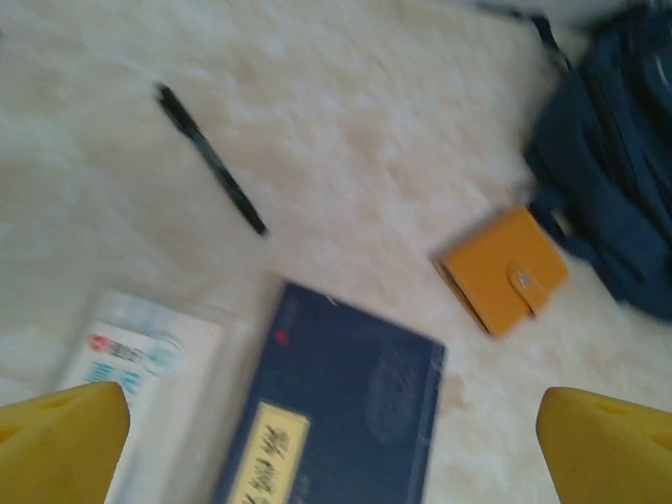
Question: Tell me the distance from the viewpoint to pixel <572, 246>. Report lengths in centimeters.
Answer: 37

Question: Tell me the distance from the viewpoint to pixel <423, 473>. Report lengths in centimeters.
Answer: 26

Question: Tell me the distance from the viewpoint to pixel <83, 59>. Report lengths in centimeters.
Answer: 31

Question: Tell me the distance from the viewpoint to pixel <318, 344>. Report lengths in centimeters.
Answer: 27

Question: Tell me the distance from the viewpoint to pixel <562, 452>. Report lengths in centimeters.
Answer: 9

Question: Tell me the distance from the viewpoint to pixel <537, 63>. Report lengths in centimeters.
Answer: 49

